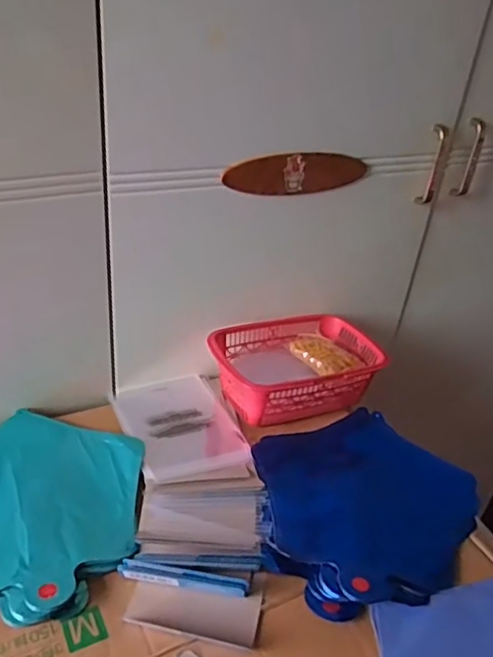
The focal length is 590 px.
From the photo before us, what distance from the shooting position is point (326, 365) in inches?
30.59

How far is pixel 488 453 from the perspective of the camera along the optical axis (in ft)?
4.781

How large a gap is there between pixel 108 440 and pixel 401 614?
35.7 cm

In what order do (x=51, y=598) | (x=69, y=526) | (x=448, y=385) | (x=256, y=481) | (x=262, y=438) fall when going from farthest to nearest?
(x=448, y=385) → (x=262, y=438) → (x=256, y=481) → (x=69, y=526) → (x=51, y=598)

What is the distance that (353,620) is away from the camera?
0.524 meters

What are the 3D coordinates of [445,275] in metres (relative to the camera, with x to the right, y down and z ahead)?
(0.470, -0.124, 1.415)

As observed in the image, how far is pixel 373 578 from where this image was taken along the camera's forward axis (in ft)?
1.809

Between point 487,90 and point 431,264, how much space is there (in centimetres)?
62.0

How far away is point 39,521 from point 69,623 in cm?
10.7

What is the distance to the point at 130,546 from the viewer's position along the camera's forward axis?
56.2cm

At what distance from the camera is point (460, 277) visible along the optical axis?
4.573ft

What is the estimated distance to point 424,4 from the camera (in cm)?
77.3

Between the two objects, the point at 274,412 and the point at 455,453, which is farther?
the point at 455,453

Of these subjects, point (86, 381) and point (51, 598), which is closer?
point (51, 598)

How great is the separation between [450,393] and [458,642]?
1.020 m

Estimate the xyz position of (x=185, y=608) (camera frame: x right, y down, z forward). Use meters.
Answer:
(-0.053, 0.245, 0.505)

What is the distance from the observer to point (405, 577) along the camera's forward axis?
56.1 cm

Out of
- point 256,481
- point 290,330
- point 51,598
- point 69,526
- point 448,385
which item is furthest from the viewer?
point 448,385

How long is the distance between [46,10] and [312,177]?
358mm

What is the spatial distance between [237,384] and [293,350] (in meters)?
0.124

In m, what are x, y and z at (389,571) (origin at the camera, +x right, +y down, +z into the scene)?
(0.137, 0.234, 0.563)

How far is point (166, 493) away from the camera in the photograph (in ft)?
2.006

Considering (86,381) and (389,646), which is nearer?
(389,646)
